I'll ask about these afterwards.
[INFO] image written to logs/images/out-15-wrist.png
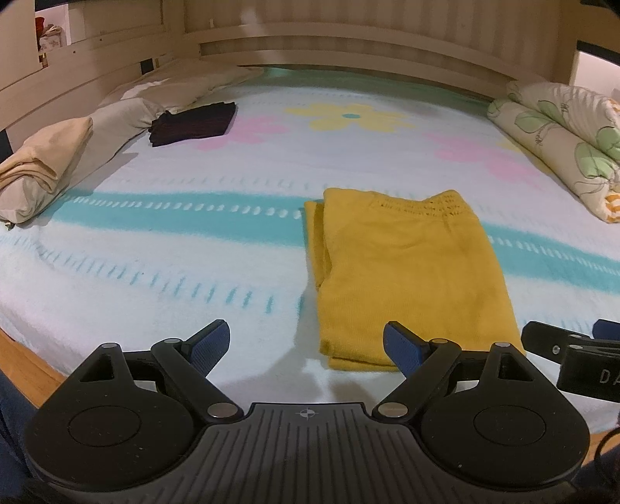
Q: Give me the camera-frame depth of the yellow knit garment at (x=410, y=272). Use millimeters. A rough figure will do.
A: 240 mm
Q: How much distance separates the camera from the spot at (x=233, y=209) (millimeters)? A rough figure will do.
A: 365 mm
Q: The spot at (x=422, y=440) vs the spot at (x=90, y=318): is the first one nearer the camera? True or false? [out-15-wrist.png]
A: true
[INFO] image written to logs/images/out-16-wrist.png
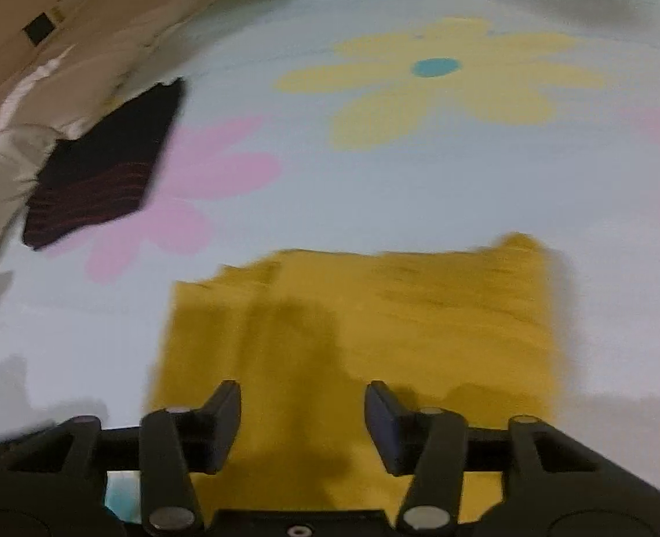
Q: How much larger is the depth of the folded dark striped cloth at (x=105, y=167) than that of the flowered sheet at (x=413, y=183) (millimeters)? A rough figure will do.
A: 120 mm
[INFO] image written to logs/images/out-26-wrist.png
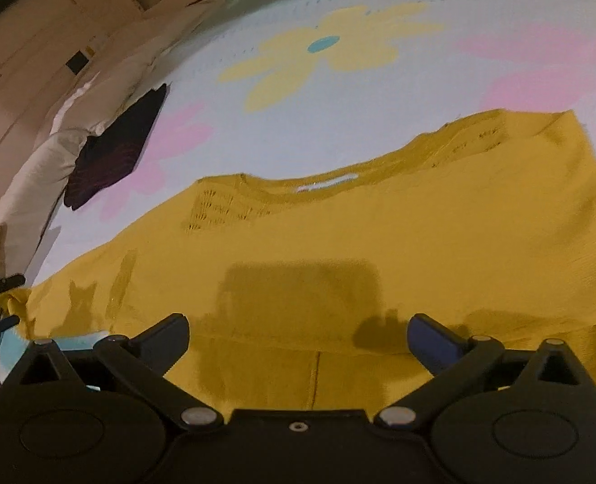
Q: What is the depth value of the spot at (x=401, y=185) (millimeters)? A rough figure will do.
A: 215 mm
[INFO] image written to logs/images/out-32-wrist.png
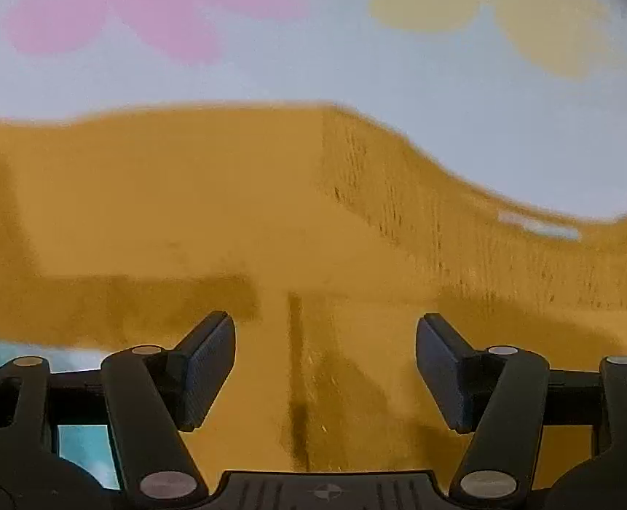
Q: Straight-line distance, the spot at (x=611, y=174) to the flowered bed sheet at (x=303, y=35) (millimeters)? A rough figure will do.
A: 243 mm
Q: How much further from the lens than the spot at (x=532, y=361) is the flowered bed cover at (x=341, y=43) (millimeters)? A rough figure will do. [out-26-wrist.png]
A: 318 mm
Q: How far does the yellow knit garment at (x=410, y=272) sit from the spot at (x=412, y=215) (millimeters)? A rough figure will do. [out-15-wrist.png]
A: 83 mm
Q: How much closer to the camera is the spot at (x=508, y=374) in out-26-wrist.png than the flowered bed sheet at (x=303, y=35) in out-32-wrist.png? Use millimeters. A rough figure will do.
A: 265 mm
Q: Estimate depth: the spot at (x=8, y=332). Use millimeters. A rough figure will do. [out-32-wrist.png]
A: 205 mm
